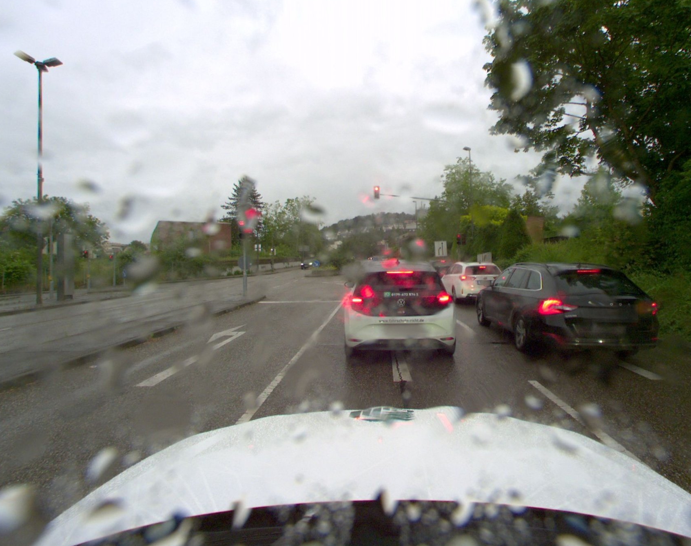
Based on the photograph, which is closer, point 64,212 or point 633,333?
point 633,333

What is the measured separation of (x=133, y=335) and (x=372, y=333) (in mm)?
5112

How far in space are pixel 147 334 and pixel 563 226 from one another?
75.7ft

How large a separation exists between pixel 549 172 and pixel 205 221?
244 feet

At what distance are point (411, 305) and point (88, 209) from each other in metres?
88.9

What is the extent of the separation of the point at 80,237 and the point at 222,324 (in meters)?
75.0

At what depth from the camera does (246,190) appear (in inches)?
3183

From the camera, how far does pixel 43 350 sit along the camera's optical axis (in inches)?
270

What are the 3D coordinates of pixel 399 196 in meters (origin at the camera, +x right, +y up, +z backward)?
(4.13, 5.65, -29.17)

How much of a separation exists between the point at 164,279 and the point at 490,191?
4204cm

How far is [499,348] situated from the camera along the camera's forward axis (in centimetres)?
652

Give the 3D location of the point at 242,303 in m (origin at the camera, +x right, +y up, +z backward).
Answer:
(-3.49, -1.02, -14.05)

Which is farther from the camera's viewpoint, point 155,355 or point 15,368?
point 155,355

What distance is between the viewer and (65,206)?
71.6 m

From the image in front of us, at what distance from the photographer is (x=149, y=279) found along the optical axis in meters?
40.0

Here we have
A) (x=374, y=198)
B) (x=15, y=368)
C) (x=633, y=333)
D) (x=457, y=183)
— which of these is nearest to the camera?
(x=633, y=333)

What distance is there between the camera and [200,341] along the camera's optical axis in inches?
317

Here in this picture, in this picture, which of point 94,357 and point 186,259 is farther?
point 186,259

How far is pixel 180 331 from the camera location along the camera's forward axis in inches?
365

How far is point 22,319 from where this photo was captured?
13359 millimetres

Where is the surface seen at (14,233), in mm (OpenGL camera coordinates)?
(-55452, 6643, -71317)

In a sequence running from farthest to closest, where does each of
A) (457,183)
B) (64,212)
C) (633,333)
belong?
(64,212) → (457,183) → (633,333)

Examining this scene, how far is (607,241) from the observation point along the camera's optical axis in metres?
10.9
